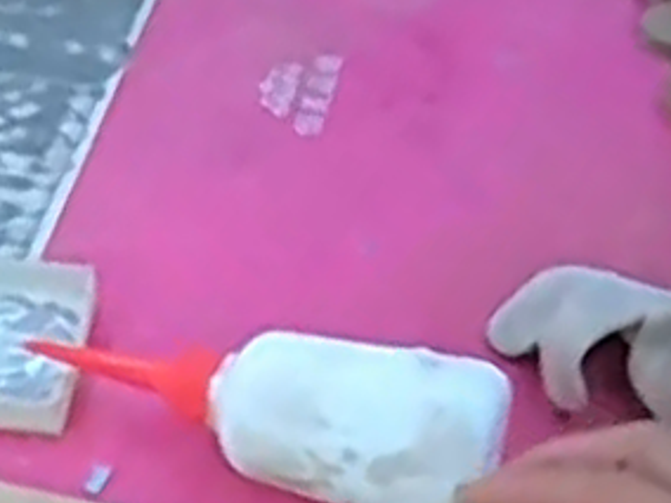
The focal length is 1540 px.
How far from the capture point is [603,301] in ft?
1.996

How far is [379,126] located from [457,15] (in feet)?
0.273

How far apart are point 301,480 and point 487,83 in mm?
271

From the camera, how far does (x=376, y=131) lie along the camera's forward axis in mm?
728

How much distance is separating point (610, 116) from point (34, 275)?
281mm

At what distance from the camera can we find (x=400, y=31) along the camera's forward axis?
2.522ft

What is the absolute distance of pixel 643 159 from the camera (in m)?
0.719

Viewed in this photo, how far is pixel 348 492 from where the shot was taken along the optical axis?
53.7 centimetres

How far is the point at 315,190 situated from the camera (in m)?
0.695

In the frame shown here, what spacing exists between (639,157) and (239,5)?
210 millimetres

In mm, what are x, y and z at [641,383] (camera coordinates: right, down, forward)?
(115, 50, 598)

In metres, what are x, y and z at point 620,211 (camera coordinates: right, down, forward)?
(0.124, -0.017, 0.698)

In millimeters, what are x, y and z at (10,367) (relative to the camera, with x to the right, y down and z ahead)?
(-129, 46, 600)

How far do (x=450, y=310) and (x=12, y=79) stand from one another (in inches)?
9.38

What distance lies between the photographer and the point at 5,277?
2.056 ft

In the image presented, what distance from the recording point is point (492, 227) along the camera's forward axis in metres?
0.697

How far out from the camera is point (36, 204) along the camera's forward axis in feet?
2.203
